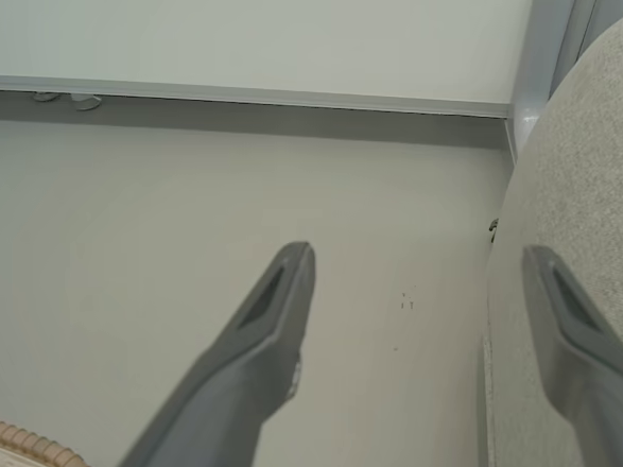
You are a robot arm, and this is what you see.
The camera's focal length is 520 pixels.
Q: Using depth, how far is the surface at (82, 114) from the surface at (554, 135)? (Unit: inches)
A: 27.1
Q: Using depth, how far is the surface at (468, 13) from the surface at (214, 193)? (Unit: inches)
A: 13.8
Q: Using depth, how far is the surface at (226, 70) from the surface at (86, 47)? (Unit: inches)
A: 6.3
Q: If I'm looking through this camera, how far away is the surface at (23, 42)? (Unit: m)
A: 0.649
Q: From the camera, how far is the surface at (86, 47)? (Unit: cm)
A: 63.8
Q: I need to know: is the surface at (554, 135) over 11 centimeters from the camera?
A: yes
